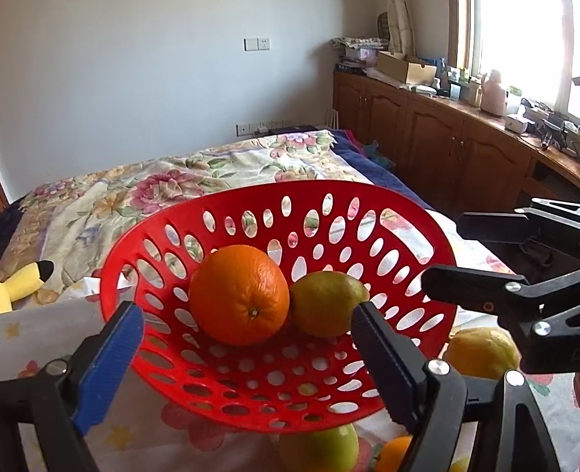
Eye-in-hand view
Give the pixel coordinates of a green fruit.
[319, 454]
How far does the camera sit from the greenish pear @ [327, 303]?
8.8 in
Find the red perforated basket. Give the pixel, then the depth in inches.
[412, 218], 9.3 in
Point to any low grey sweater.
No low grey sweater visible
